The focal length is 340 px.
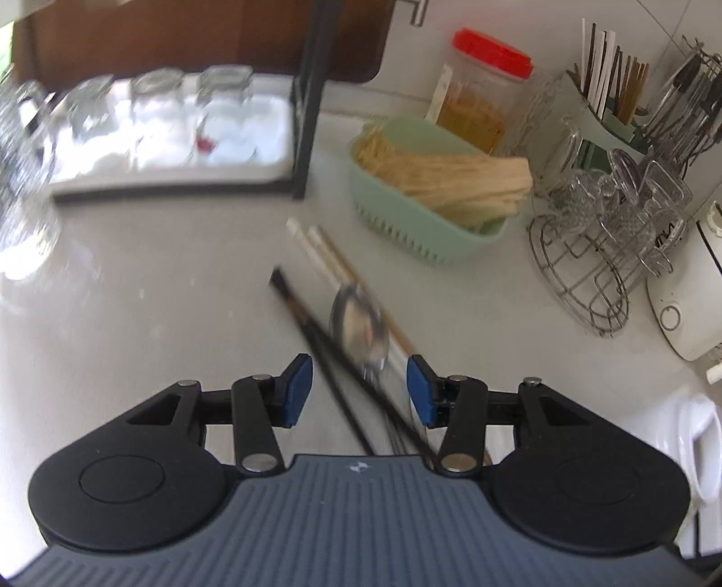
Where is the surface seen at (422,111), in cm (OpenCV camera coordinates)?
(8.4, -23.2, 40.7)

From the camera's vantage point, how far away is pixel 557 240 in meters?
0.357

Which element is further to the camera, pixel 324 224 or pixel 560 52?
pixel 560 52

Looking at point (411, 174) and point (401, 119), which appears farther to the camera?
point (401, 119)

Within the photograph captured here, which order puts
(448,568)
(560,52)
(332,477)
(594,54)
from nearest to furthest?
(448,568) → (332,477) → (594,54) → (560,52)

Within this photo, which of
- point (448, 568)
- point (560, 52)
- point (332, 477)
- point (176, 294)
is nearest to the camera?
point (448, 568)

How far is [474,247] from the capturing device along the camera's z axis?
23.2 cm

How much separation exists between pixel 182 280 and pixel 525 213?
371mm

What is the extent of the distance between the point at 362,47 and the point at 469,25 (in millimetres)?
162

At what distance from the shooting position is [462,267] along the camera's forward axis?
29.2 cm

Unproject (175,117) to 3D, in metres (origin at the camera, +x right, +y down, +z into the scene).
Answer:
(-0.170, -0.156, 0.253)

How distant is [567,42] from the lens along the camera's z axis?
0.991 feet

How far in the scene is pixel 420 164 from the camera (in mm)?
257

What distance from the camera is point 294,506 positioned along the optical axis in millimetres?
48

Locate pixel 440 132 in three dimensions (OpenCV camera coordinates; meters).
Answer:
(0.080, -0.150, 0.305)

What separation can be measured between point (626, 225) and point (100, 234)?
0.543 m

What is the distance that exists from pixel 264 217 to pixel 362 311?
0.119 metres

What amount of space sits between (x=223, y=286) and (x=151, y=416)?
0.527 ft

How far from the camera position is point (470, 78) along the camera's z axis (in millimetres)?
287

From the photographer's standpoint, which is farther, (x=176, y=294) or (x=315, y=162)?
(x=315, y=162)

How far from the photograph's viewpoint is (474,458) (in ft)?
0.199

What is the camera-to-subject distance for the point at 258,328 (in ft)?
0.705

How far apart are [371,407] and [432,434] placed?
0.044 m
